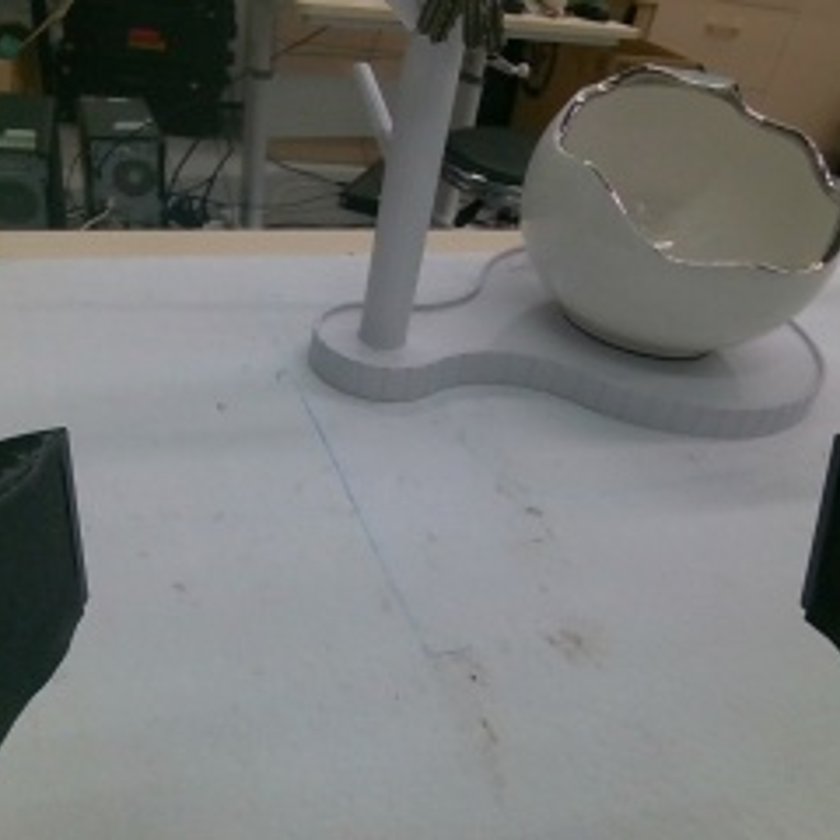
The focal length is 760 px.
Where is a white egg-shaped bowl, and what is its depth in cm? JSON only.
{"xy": [684, 201], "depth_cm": 36.9}
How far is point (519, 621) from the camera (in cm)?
22.3
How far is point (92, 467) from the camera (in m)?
0.253
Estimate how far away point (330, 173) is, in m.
2.469
